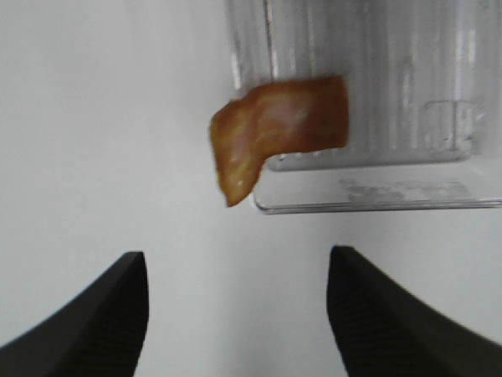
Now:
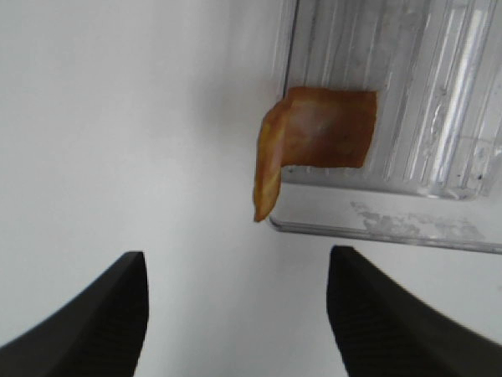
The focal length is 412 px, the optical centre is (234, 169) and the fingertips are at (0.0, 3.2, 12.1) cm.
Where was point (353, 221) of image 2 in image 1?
[339, 196]
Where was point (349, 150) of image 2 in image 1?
[329, 132]
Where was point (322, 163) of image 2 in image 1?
[307, 148]
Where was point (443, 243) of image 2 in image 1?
[426, 205]
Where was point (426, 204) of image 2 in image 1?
[417, 172]
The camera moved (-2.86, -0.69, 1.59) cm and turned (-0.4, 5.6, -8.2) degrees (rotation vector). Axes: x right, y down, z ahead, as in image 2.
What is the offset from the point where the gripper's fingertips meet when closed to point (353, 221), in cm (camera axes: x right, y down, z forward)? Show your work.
Same point in image 1: (339, 196)
Lens distortion: small
Without the rotation = (339, 196) rotated by (0.4, -5.6, 8.2) degrees = (293, 204)
Parallax in x = 293 - 353 = -60 px
Pixels from centre = 293 - 234 = 59 px
Depth = (focal length × move right - pixels from centre × move ahead) / parallax = (412 × (-2.86) - 59 × 1.59) / (-60) = (-1178.32 - 93.81) / (-60) = -1272.13 / (-60) = 21.2 cm
Right of the camera = (x - centre x) × depth / focal length = (353 - 234) × 21.2 / 412 = 6.1 cm
Down from the camera = (y - centre y) × depth / focal length = (221 - 169) × 21.2 / 412 = 2.7 cm
From the fingertips = (right, down, depth) - fingertips = (6.1, 2.7, 21.2) - (0.0, 3.2, 12.1) = (6.1, -0.5, 9.1) cm
Would closing now pinch that exact spot? no
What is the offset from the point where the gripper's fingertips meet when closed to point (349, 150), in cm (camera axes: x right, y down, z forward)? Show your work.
Same point in image 1: (329, 132)
Lens distortion: small
Without the rotation = (329, 132) rotated by (0.4, -5.6, 8.2) degrees = (292, 141)
Parallax in x = 292 - 349 = -57 px
Pixels from centre = 292 - 234 = 58 px
Depth = (focal length × move right - pixels from centre × move ahead) / parallax = (412 × (-2.86) - 58 × 1.59) / (-57) = (-1178.32 - 92.22) / (-57) = -1270.54 / (-57) = 22.3 cm
Right of the camera = (x - centre x) × depth / focal length = (349 - 234) × 22.3 / 412 = 6.2 cm
Down from the camera = (y - centre y) × depth / focal length = (150 - 169) × 22.3 / 412 = -1.0 cm
From the fingertips = (right, down, depth) - fingertips = (6.2, -1.0, 22.3) - (0.0, 3.2, 12.1) = (6.2, -4.2, 10.2) cm
Would closing now pinch that exact spot? no
